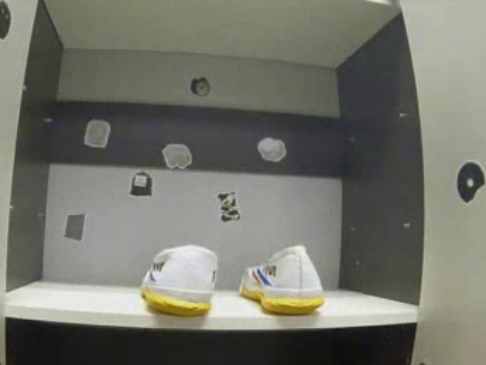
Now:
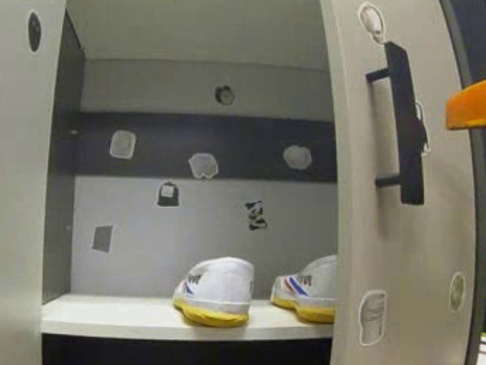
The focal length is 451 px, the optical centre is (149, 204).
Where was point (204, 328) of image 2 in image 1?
[166, 316]
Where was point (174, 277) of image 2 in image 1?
[143, 266]
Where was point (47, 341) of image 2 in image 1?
[11, 326]
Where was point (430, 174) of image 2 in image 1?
moved
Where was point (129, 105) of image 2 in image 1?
[104, 95]
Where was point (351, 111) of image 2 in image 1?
moved
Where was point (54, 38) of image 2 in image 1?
[25, 27]
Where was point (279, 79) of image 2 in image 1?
[256, 72]
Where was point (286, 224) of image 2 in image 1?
[258, 215]
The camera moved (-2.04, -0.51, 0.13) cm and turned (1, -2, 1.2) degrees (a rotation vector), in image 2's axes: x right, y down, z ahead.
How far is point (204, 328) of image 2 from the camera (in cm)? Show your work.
In image 1: (166, 316)
Lens distortion: too large to triangulate
Estimated depth ~ 43.9 cm
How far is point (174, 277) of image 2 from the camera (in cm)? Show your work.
In image 1: (143, 266)
Lens distortion: too large to triangulate
Estimated depth ~ 73.3 cm
